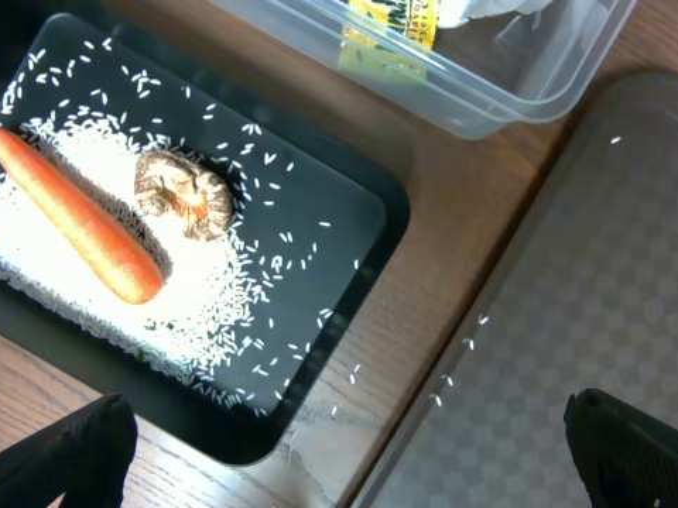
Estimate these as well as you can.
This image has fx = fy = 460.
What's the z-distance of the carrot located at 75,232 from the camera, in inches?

10.5

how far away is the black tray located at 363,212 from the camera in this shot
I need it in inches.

11.4

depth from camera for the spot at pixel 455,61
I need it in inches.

11.3

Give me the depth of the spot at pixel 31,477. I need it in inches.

2.7

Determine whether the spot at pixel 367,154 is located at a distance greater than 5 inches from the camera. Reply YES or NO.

YES

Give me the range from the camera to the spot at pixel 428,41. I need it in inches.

10.3

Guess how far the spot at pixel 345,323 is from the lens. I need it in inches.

11.4

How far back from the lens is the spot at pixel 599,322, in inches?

11.3

